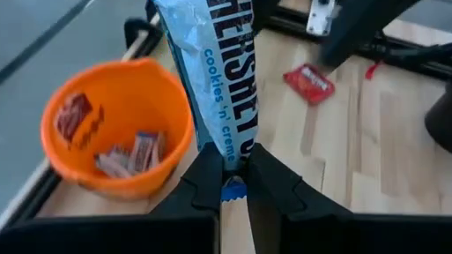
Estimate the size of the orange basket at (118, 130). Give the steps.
Physical size ≈ 16.8 cm
Edges: (77, 183), (161, 65)
Size in the image = √((161 − 77)² + (183 − 65)²) = 145 px
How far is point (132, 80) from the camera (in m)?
0.380
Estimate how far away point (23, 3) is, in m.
1.944
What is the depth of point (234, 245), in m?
0.373
